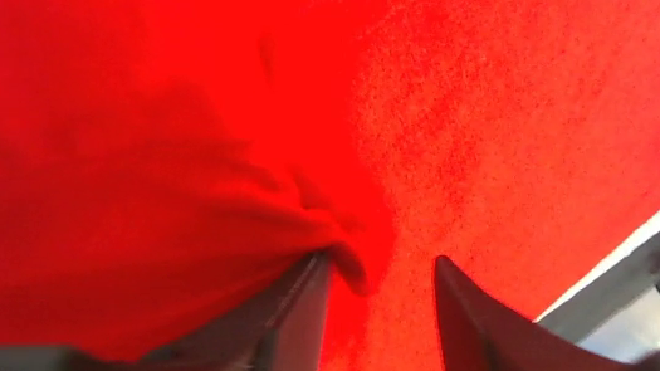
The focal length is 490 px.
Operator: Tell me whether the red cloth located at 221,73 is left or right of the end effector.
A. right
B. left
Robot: B. left
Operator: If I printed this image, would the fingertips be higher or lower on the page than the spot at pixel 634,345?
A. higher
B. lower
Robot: A. higher
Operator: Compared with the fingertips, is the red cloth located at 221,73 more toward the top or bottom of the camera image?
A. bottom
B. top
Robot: B. top
